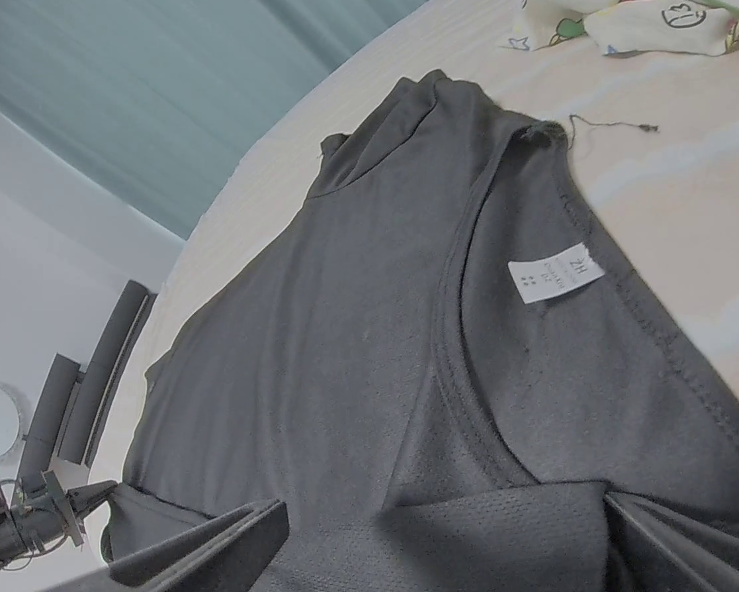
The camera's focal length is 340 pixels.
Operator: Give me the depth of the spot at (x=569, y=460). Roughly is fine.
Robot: 3 in
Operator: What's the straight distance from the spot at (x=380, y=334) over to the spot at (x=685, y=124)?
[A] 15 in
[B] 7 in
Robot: [B] 7 in
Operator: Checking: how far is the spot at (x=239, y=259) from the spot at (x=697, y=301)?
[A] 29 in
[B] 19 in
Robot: [B] 19 in
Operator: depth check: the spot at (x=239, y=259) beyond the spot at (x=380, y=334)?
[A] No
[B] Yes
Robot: [B] Yes
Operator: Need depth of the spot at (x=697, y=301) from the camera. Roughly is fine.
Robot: 3 in
